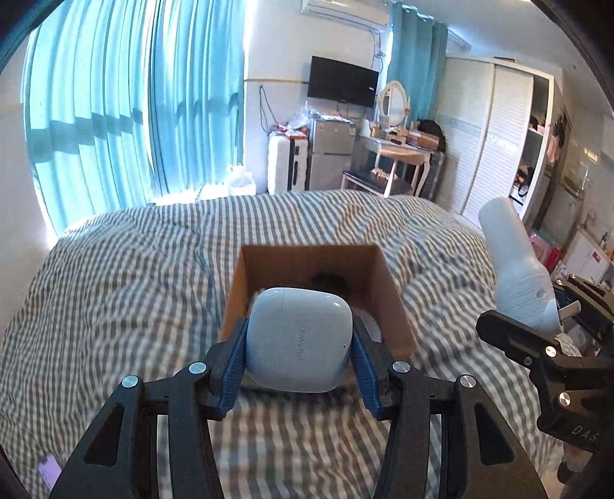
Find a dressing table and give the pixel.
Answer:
(399, 150)

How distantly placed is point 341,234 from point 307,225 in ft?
0.291

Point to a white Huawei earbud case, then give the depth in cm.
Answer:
[298,338], 9.6 cm

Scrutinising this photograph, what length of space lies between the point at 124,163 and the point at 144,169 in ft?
1.811

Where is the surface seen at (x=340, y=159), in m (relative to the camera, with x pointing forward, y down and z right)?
(1.967, -0.939, 0.382)

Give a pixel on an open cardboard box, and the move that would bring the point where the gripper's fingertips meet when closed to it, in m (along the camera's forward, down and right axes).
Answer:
[387, 284], offset (0.194, -0.004, 0.130)

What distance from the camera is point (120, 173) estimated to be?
116.3 cm

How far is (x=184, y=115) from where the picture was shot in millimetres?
1686

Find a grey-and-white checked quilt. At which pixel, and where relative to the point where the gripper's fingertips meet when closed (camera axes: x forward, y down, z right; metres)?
[134, 276], offset (0.227, -0.010, -0.299)

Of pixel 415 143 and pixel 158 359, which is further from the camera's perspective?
pixel 415 143

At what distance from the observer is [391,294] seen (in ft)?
1.018

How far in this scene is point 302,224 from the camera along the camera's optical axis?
1.939ft

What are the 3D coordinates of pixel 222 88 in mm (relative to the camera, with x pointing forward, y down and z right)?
(1665, -1615, -697)

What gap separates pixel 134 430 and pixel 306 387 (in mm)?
72

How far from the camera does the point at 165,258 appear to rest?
42.9 cm

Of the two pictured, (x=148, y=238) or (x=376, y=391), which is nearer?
(x=376, y=391)

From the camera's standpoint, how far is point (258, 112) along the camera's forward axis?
72.66 inches

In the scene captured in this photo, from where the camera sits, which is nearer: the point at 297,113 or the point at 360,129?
the point at 297,113

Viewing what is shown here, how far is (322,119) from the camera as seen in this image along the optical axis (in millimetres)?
1712

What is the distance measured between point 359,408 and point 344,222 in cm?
44.6

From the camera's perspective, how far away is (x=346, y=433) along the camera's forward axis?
23.7 centimetres
